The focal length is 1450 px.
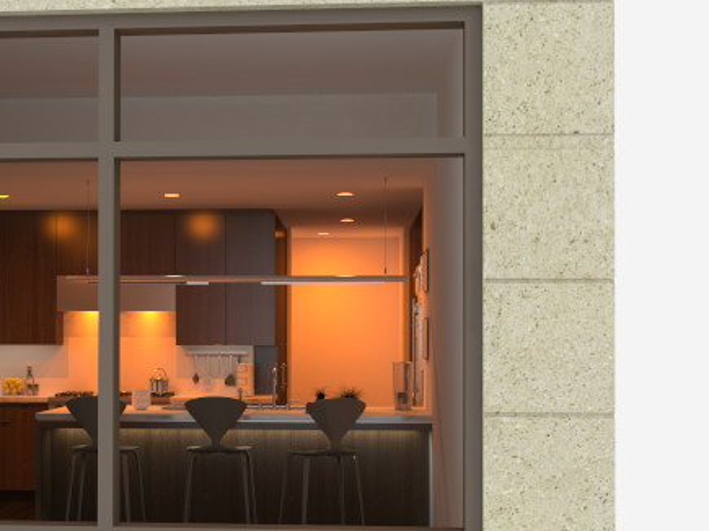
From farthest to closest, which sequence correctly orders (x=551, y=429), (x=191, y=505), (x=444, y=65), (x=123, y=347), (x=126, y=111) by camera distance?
(x=123, y=347)
(x=191, y=505)
(x=126, y=111)
(x=444, y=65)
(x=551, y=429)

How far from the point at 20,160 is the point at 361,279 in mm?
4585

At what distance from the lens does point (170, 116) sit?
30.6ft

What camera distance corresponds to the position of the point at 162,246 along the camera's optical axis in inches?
505

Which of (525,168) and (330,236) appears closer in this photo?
(525,168)

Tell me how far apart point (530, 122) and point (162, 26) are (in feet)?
5.12

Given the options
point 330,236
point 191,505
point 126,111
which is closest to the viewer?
point 126,111

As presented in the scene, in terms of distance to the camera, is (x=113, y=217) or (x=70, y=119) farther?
(x=70, y=119)

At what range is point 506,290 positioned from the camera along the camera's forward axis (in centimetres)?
584

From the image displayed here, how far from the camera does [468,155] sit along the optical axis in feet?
19.5

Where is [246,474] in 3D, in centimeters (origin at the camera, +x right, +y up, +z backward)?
(-72, -141, -970)

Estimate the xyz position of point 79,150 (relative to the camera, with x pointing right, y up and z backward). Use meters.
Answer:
(-1.15, 0.48, -5.98)

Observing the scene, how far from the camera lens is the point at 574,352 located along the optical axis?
229 inches

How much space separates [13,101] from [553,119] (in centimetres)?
462

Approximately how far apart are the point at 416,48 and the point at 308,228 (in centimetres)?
747

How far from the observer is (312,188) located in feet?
36.6

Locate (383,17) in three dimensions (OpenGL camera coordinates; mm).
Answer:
(116, 1013, -5976)

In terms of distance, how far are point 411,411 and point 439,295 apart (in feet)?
5.34

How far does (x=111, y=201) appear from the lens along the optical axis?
5.97 meters

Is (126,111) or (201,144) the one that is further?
(126,111)

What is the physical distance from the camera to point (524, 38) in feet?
19.3

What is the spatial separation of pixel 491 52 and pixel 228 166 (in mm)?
4116

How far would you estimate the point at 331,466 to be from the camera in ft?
33.0
